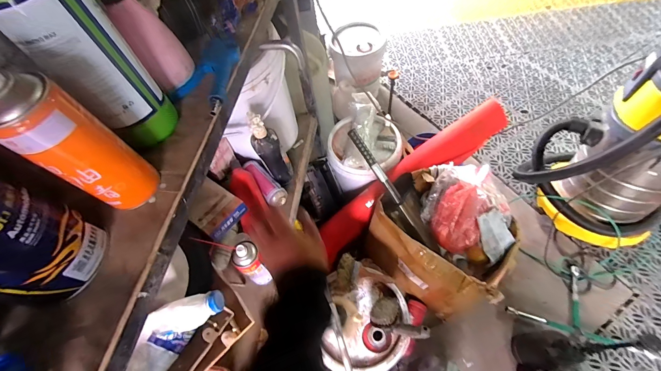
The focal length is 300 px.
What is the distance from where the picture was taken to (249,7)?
0.554m

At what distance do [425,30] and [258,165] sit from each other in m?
1.794

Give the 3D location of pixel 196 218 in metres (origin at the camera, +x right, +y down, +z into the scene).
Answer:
(-0.341, 0.085, 0.771)

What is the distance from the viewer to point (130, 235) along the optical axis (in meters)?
0.357

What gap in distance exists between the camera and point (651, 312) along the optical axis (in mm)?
1172

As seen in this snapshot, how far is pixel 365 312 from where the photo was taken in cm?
91.3

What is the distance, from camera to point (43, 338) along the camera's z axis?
0.317 m

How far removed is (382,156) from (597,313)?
3.364 feet

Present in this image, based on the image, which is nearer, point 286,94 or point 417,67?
point 286,94

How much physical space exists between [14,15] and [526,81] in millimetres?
2137

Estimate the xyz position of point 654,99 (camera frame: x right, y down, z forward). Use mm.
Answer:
(934, -248, 878)

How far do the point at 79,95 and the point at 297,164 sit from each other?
67.5 centimetres

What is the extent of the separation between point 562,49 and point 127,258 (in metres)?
2.483

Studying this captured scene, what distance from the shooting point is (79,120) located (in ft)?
0.941

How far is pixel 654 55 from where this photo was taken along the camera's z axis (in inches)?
34.58

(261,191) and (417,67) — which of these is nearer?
(261,191)

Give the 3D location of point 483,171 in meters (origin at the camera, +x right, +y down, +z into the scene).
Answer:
(0.483, -0.044, 0.960)

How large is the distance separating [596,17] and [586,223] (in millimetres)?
1714

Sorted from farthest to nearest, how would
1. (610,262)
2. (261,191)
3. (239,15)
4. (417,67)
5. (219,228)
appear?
(417,67)
(610,262)
(261,191)
(219,228)
(239,15)

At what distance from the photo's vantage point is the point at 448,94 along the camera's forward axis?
1.803 metres

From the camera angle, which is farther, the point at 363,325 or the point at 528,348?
the point at 528,348

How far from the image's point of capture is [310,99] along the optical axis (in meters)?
1.021

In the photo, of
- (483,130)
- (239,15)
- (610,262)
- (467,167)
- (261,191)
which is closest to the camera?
(239,15)
